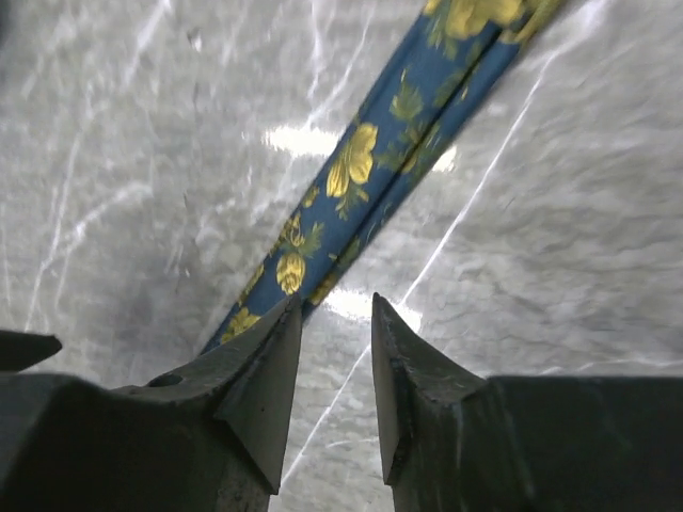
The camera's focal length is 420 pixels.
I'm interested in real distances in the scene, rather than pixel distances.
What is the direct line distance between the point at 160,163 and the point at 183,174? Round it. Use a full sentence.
A string stretched from the point at 160,163 to the point at 183,174 would measure 0.02 m.
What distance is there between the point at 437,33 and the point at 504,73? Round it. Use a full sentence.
Measured in 3D, the distance from the point at 437,33 to the point at 504,73 is 0.04 m.
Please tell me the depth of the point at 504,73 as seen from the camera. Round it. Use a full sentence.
From where the picture was taken, the point at 504,73 is about 0.21 m away.
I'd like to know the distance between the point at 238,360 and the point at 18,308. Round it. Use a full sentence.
The 3D distance between the point at 238,360 and the point at 18,308 comes to 0.43 m.
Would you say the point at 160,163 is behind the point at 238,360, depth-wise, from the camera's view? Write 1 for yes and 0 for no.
1
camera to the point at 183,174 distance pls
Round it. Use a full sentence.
Looking through the camera, the point at 183,174 is about 0.30 m away.
